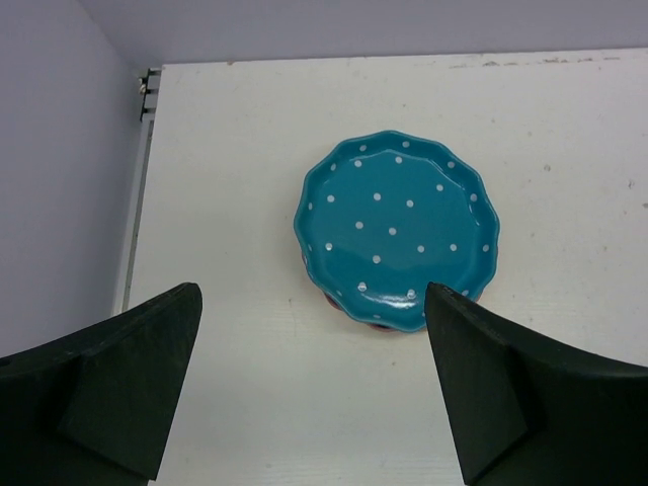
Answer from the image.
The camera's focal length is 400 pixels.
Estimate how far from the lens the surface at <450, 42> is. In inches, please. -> 18.8 in
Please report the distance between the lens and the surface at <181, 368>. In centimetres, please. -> 13.1 cm
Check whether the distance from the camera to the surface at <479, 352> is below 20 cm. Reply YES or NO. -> YES
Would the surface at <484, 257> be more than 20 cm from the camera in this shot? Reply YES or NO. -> YES
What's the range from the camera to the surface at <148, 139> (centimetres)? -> 48.6 cm
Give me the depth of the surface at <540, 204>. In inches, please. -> 16.9 in
